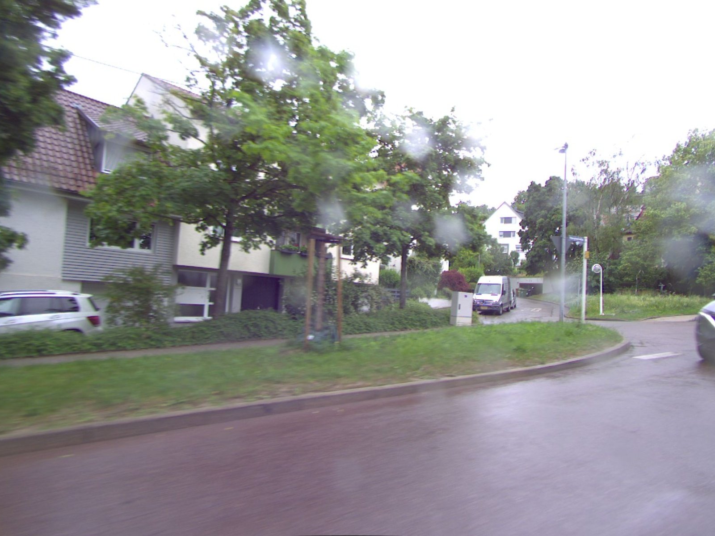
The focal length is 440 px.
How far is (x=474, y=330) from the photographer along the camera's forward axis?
31.0 feet

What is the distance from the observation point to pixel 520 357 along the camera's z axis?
716 centimetres

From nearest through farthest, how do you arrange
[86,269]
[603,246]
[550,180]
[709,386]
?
[709,386]
[86,269]
[603,246]
[550,180]

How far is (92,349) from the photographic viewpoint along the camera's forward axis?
919 cm

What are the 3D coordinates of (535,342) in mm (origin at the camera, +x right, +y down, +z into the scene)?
(3276, 1319, 8185)

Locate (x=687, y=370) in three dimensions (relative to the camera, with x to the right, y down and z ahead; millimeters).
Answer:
(5288, 1587, 7149)

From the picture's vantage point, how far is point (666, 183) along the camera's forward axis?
36.0 metres

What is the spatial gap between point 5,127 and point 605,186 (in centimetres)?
4715

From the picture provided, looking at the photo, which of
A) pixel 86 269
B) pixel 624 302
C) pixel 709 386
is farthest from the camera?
pixel 624 302

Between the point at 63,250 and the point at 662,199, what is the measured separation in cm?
4225

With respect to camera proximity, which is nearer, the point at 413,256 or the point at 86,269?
the point at 86,269

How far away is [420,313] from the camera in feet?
49.5

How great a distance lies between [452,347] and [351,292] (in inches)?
304

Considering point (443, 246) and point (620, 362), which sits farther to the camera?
point (443, 246)

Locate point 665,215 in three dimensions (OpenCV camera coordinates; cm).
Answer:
(2402, -394, 3481)

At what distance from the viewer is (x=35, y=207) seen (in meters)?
14.0

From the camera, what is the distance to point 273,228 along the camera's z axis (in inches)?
497

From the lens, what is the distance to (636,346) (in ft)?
31.2

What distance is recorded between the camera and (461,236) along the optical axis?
16.5m

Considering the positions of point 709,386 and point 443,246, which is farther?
point 443,246

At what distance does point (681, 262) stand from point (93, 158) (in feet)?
160

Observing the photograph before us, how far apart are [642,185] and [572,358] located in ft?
142

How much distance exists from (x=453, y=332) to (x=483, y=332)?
2.01ft
